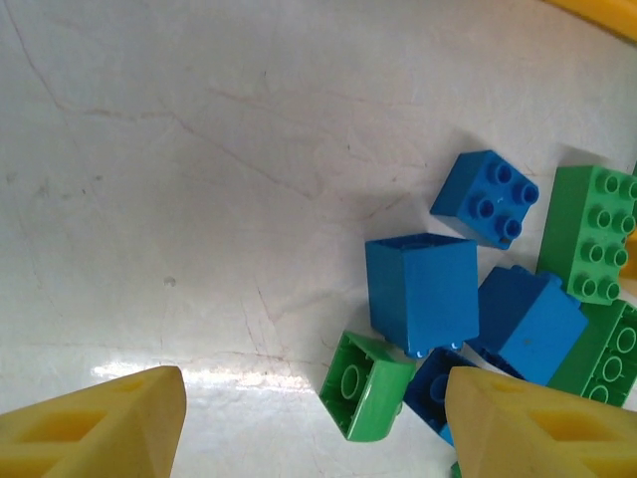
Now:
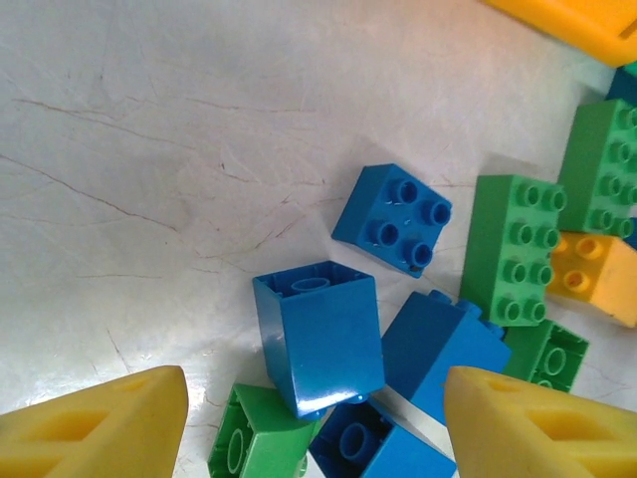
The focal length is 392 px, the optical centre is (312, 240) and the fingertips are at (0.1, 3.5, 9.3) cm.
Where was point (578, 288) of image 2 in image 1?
out of view
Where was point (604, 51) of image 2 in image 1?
out of view
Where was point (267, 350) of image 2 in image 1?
[374, 303]
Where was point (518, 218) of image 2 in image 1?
[596, 204]
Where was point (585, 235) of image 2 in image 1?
out of view
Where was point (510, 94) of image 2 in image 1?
[590, 94]
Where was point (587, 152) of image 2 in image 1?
out of view
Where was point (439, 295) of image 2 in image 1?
[520, 269]
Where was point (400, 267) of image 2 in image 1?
[491, 239]
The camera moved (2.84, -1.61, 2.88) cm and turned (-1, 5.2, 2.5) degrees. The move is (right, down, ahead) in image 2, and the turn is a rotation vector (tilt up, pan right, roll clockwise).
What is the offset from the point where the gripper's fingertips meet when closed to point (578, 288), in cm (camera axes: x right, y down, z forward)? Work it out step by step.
Match in image 1: out of view, so can't triangulate
Depth ≈ 17.0 cm
Right of the camera ≈ 11.7 cm
Down from the camera ≈ 2.1 cm
Offset = (right, down, depth) − fingertips = (11.7, 2.1, 17.0) − (0.1, 3.5, 9.3) = (11.6, -1.4, 7.7) cm
Would the fingertips close on that exact spot? no
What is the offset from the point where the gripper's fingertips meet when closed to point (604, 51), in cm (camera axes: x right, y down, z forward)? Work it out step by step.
Match in image 1: out of view, so can't triangulate
Depth ≈ 15.2 cm
Right of the camera ≈ 11.5 cm
Down from the camera ≈ -7.4 cm
Offset = (right, down, depth) − fingertips = (11.5, -7.4, 15.2) − (0.1, 3.5, 9.3) = (11.4, -10.9, 5.9) cm
Would the fingertips close on that exact spot? no
